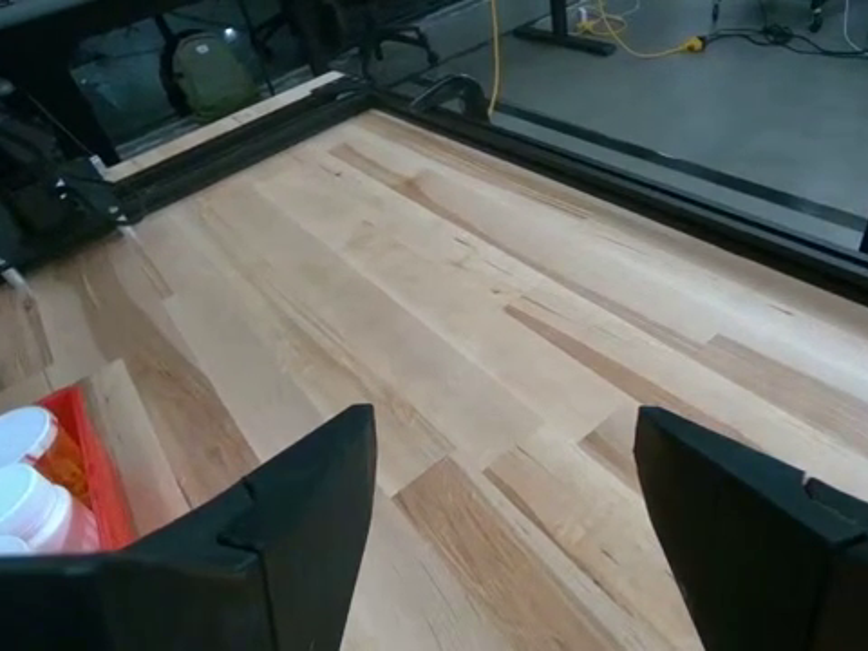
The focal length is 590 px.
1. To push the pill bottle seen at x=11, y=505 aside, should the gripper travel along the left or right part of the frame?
left
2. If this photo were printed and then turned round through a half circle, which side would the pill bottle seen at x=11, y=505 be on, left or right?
right
